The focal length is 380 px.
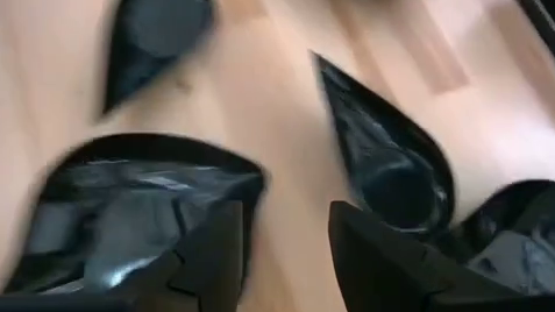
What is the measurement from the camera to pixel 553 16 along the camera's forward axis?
7.86 inches

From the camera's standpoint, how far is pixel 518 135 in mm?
197

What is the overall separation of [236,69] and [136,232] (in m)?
0.09

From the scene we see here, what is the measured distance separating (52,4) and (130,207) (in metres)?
0.12

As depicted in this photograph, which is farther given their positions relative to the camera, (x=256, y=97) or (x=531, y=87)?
(x=531, y=87)

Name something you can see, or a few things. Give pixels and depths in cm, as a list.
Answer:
- teardrop plate (385,157): 17.0 cm
- wavy-edged plate (129,215): 13.8 cm

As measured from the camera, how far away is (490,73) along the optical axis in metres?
0.20

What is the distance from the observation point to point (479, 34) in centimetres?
20.9

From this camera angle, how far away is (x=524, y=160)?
193mm

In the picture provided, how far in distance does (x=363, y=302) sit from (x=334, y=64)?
134 millimetres

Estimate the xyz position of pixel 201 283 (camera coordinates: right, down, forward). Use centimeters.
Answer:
(-1.2, 2.1, 6.1)

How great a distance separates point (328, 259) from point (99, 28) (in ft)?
0.51

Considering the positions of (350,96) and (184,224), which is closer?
(184,224)

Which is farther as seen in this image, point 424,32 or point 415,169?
point 424,32

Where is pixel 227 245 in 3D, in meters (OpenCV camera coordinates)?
(-0.011, 0.019, 0.078)

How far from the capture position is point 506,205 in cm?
16.4

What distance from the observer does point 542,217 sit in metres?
0.16

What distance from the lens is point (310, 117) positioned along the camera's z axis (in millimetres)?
184
